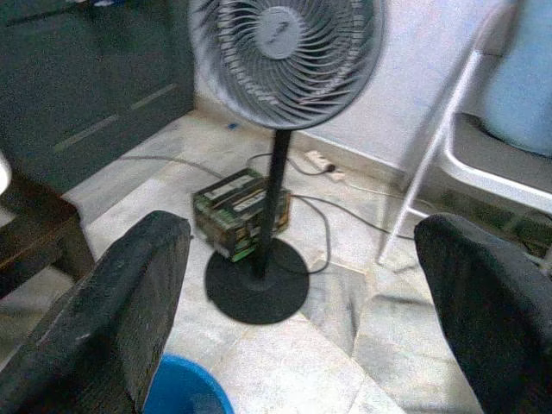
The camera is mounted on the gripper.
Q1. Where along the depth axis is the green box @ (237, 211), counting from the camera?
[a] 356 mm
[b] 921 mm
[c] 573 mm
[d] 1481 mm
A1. b

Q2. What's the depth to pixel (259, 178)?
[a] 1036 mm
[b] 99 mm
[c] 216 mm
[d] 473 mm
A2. a

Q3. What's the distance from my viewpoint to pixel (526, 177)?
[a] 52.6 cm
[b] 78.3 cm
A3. b

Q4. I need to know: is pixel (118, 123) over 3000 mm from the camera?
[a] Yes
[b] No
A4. b

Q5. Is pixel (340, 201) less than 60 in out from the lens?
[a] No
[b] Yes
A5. b

